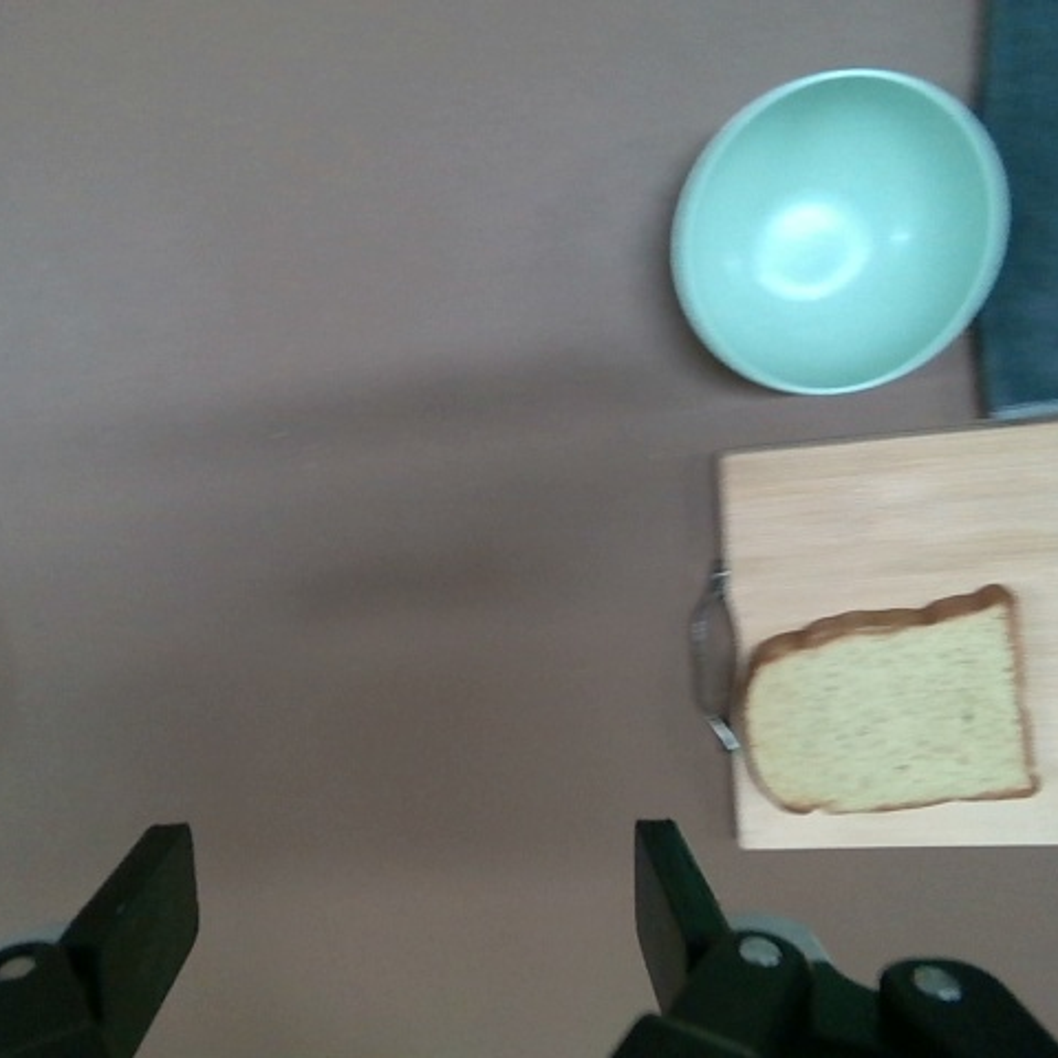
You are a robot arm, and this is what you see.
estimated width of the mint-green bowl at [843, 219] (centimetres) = 14
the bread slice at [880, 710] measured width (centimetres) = 14
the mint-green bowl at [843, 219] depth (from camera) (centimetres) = 40
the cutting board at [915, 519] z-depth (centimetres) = 43
